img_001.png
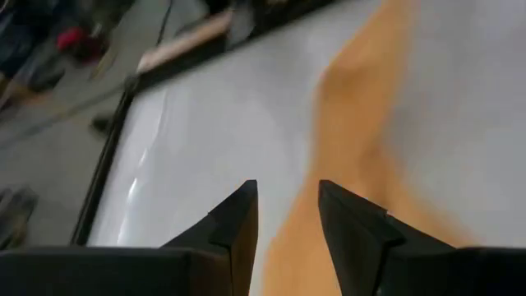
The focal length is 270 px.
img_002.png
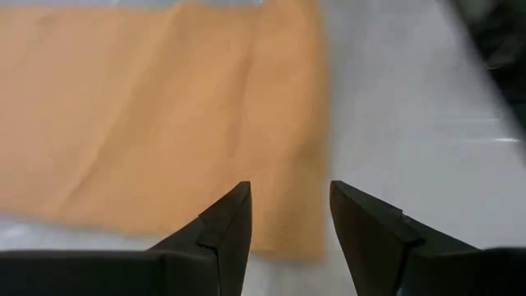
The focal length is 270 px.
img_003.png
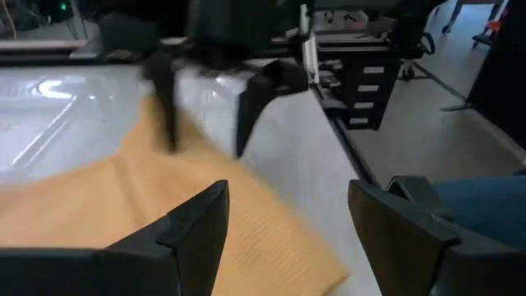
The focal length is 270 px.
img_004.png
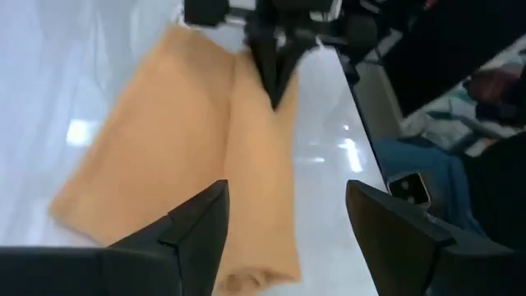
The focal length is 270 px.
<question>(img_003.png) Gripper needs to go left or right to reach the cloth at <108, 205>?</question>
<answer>left</answer>
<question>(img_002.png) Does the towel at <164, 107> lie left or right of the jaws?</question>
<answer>left</answer>
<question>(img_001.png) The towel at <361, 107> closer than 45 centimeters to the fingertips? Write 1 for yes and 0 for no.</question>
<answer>1</answer>
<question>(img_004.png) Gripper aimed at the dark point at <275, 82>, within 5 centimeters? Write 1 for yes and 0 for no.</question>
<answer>1</answer>
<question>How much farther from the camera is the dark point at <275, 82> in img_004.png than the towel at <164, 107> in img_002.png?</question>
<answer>5.9 centimeters</answer>
